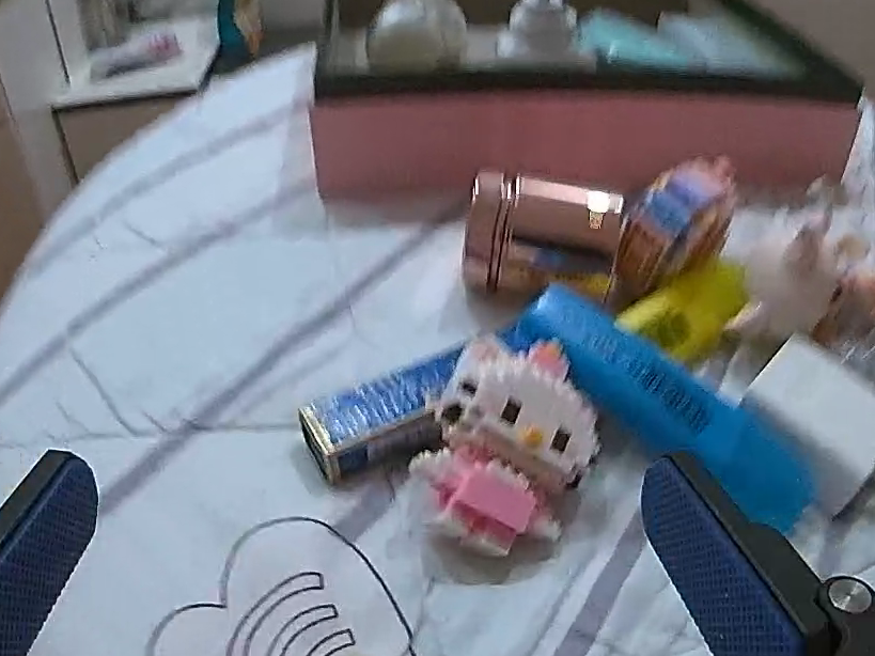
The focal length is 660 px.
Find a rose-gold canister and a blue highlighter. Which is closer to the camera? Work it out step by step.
Rose-gold canister: at (530, 234), depth ≈ 21.1 cm
Blue highlighter: at (637, 384), depth ≈ 16.7 cm
Compare the depths: 16.7 < 21.1
Closer to the camera: blue highlighter
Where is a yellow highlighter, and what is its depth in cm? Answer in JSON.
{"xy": [685, 316], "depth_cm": 20.0}
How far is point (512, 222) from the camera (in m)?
0.212
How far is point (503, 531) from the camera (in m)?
0.150
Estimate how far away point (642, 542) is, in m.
0.152
